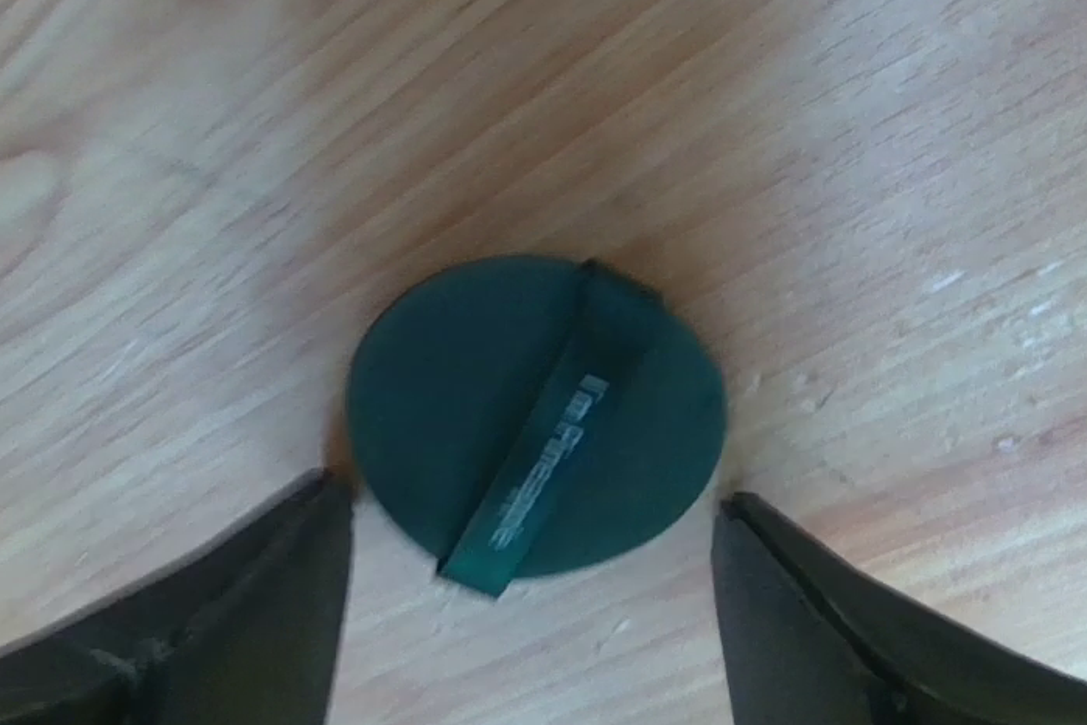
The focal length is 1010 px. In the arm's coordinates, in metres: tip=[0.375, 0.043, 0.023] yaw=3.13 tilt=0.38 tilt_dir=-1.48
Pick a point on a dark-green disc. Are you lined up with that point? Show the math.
Dark-green disc: at (537, 392)
Spot straight below the gripper: (529, 515)
Error right in the image ≈ 0.002 m
Error up in the image ≈ 0.024 m
Image right, in the arm's axes = (cos(yaw), sin(yaw)) = (cos(3.13), sin(3.13)) = (-1.000, 0.012)
Image up, in the arm's axes = (-sin(yaw), cos(yaw)) = (-0.012, -1.000)
Move = error right · image right + error up · image up = 0.002 · (-1.000, 0.012) + 0.024 · (-0.012, -1.000) = (-0.002, -0.024) m
Target = tip + move = (0.375, 0.043) + (-0.002, -0.024) = (0.373, 0.019) m
Distance to move = √((-0.002)² + (-0.024)²) = 0.024 m
Lined up (within 0.02 m)? 0.024 ≥ 0.02, so no
